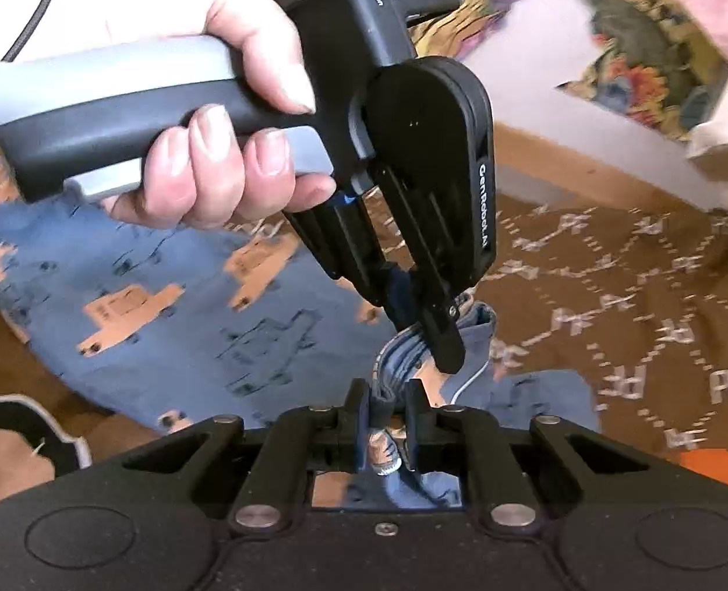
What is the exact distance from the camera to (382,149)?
0.159 m

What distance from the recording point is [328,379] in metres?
0.259

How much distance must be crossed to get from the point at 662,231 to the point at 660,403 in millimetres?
251

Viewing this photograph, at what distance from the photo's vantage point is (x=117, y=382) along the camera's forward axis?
21.2 centimetres

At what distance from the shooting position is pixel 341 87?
0.145m

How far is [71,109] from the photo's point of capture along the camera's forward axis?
0.096 m

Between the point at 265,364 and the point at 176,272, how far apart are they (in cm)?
11.3

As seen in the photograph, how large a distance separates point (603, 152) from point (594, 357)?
0.413 metres

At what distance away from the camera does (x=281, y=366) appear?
262 millimetres

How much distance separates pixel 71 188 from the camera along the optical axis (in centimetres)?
10.4

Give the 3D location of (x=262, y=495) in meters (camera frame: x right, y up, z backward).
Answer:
(-0.016, -0.031, -0.061)

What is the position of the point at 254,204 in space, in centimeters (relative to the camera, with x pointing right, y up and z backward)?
(-3.8, 3.1, -14.4)

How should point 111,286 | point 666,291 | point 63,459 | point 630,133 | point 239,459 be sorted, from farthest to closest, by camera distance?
point 630,133 → point 666,291 → point 111,286 → point 63,459 → point 239,459

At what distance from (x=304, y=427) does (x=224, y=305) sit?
0.229m

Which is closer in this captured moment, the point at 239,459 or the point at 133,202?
the point at 239,459

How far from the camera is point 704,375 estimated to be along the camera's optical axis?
0.259 meters

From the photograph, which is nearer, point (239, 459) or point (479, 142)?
point (239, 459)

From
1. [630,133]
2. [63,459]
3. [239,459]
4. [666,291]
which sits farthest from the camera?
[630,133]

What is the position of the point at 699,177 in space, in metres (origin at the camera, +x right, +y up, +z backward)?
(0.518, 0.180, -0.509)

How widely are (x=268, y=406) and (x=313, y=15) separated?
7.55 inches

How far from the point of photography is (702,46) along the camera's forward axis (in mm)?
435

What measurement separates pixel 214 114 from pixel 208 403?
0.511 feet

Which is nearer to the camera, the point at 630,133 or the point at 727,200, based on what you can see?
the point at 727,200
